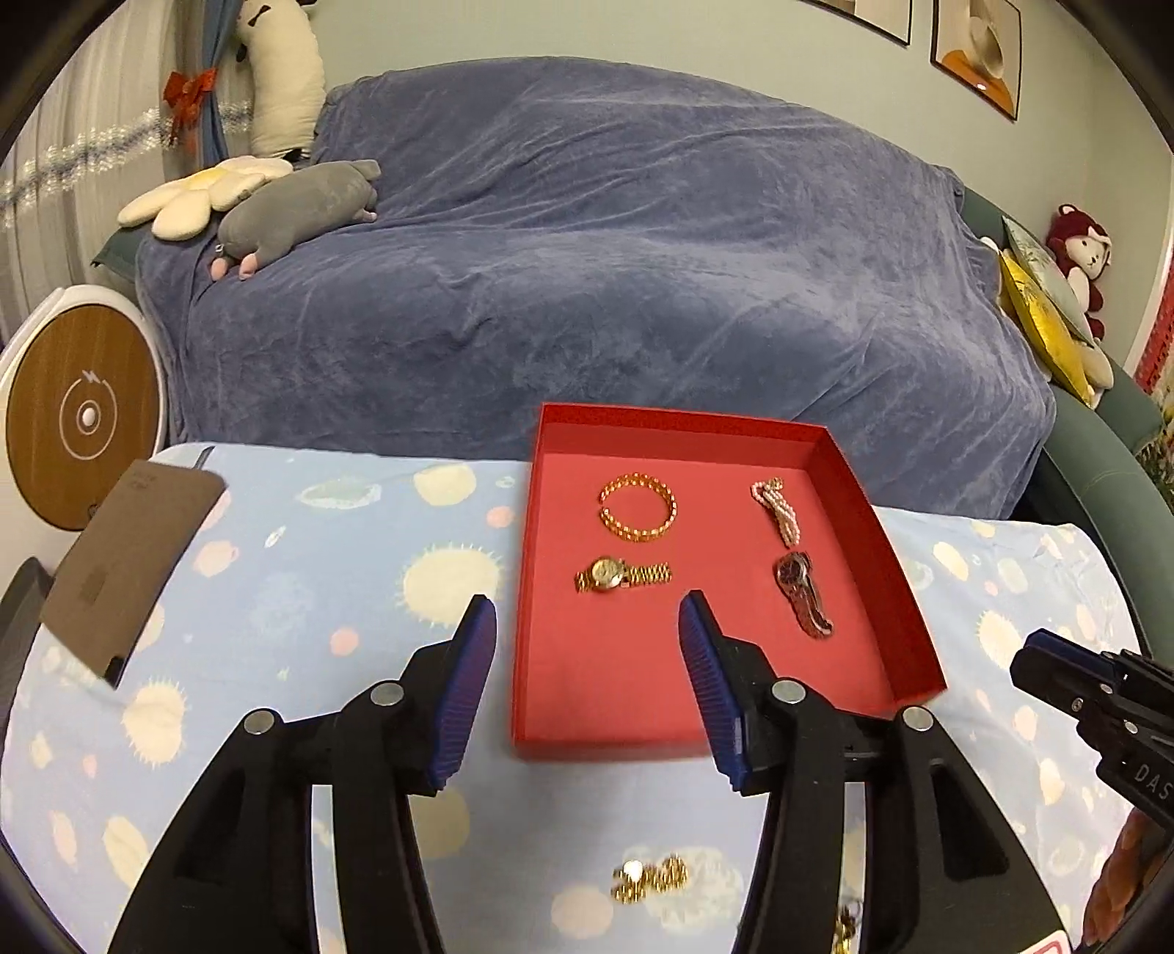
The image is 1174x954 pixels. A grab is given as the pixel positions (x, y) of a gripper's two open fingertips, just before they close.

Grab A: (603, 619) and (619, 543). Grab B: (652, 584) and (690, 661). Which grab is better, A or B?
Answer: A

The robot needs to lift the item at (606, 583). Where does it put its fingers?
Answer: [[597, 605], [605, 550]]

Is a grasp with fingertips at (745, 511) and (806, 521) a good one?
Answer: Yes

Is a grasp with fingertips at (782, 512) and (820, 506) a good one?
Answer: No

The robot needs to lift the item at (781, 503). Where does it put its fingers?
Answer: [[756, 518], [798, 513]]

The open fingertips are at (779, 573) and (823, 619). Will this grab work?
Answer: No

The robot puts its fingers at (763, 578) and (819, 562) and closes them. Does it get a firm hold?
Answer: Yes

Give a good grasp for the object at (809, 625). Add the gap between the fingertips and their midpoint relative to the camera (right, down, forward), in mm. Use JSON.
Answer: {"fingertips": [[765, 603], [835, 589]], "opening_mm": 62, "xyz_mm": [144, 69, 280]}

